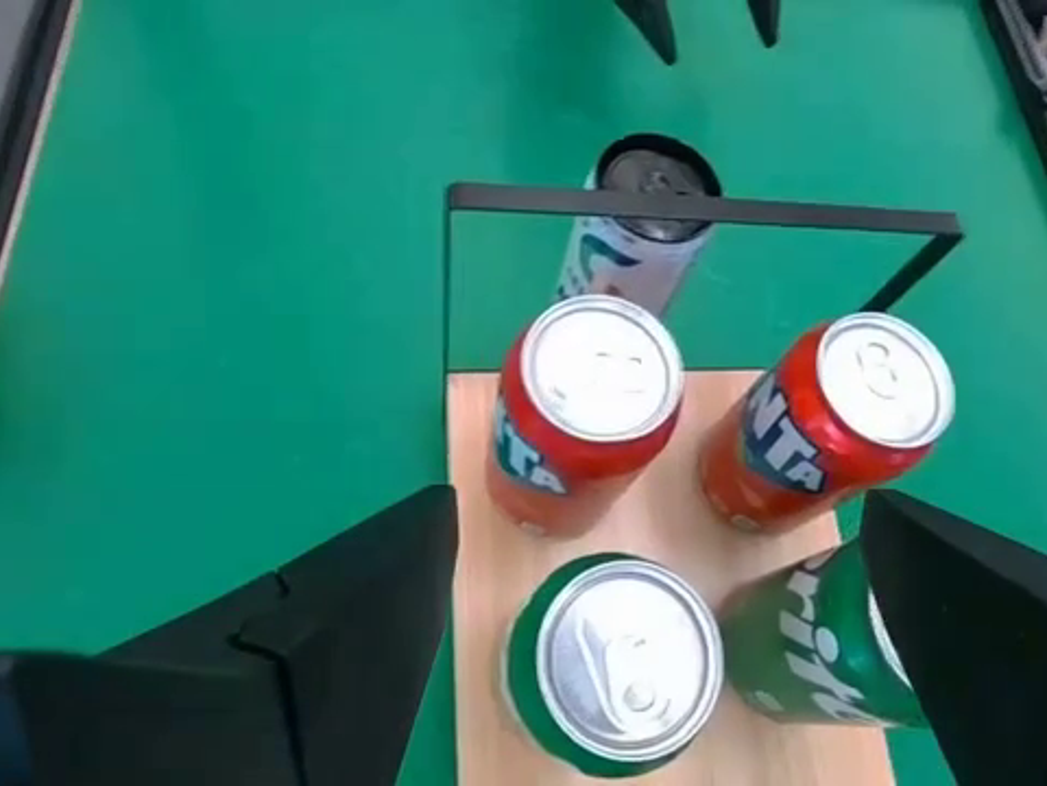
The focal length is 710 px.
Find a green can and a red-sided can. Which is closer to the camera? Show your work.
Green can: at (611, 656), depth ≈ 19.7 cm
Red-sided can: at (838, 418), depth ≈ 24.8 cm
Compare the depths: 19.7 < 24.8
Closer to the camera: green can
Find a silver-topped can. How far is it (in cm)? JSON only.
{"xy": [629, 254], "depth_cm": 28.5}
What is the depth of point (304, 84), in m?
0.459
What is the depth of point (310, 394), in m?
0.381
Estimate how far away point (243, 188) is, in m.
0.421
